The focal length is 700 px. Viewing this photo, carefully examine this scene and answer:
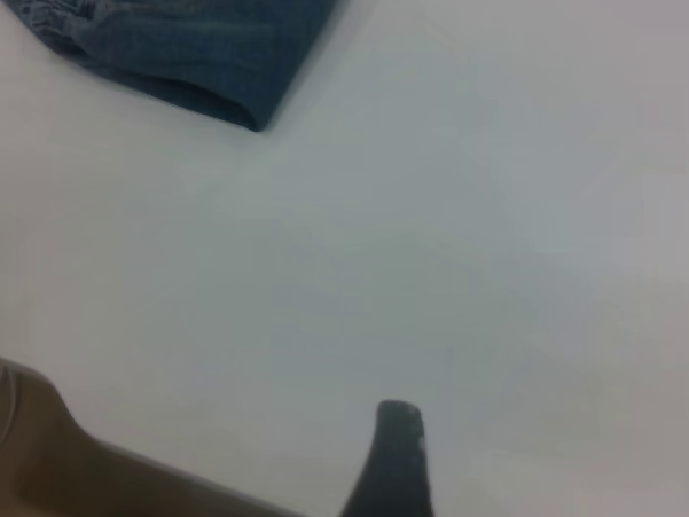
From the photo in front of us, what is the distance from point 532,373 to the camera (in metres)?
0.419

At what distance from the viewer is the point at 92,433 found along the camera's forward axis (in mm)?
404

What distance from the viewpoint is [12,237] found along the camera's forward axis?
1.547 ft

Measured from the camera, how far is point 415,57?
1.800 ft

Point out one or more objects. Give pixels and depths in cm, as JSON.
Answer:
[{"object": "pants", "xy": [206, 38], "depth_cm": 53.9}, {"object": "brown strip", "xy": [46, 474], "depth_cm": 39.2}]

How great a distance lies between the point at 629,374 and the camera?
0.418 meters

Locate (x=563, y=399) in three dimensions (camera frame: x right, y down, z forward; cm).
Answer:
(12.8, 8.2, 41.1)

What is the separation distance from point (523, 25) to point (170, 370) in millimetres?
382

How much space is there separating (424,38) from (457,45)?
27 mm

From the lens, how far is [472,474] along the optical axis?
0.390 meters

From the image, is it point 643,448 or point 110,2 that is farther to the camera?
point 110,2

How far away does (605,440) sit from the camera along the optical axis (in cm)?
39.9

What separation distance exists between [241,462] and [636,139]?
0.352 m

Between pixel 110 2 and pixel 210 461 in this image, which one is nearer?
pixel 210 461

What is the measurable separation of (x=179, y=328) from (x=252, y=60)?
21.9 cm

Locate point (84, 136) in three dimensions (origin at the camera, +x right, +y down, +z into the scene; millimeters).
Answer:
(-190, -89, 513)

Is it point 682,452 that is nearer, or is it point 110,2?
point 682,452

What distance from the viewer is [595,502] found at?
0.382 metres
